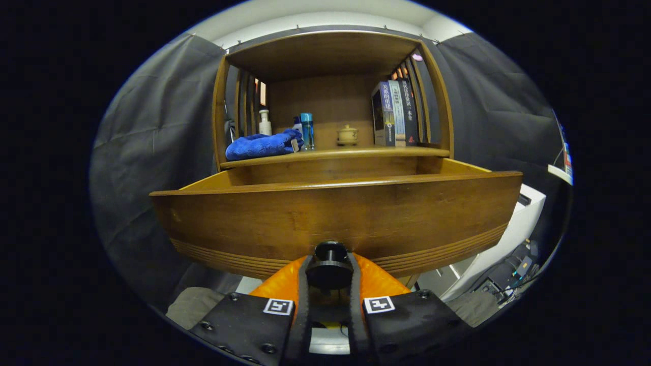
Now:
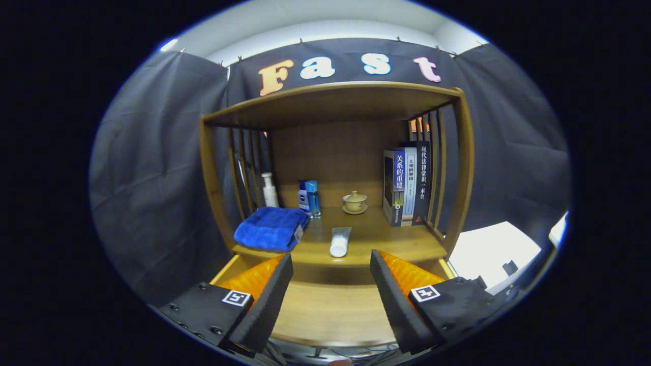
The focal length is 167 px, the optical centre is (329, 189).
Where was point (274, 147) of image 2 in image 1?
[272, 97]
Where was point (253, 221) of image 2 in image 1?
[247, 138]
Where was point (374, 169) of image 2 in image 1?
[364, 111]
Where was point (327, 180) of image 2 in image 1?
[321, 120]
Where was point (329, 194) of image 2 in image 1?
[323, 133]
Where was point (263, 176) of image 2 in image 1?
[261, 112]
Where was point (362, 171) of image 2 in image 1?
[352, 112]
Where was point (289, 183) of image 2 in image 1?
[284, 125]
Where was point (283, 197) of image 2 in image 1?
hidden
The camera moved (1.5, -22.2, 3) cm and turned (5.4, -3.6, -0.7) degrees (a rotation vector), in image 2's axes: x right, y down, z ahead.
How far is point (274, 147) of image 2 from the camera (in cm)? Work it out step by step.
Same point in image 1: (272, 97)
Lens distortion: too large to triangulate
Depth by eye ≈ 62.6 cm
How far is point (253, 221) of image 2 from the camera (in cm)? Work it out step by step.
Same point in image 1: (247, 138)
Lens distortion: too large to triangulate
Depth by eye ≈ 40.6 cm
